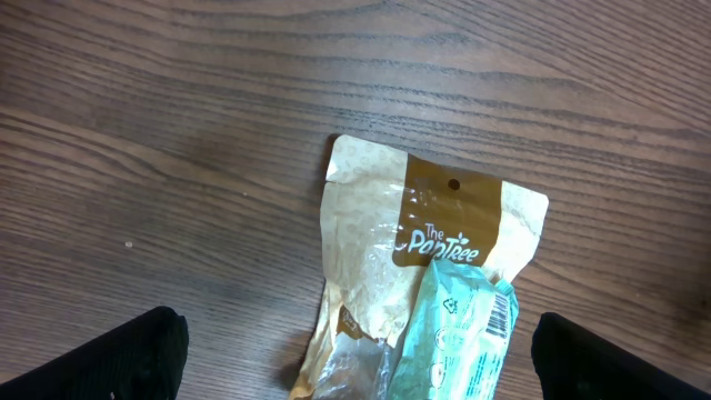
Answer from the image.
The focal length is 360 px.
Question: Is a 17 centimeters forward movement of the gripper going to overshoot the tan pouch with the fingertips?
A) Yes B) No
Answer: A

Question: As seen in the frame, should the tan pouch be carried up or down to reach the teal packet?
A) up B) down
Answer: B

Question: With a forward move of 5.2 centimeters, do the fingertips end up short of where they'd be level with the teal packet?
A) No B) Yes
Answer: B

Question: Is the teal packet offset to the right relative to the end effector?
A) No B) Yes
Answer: B

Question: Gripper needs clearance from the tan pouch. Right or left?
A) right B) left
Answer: B

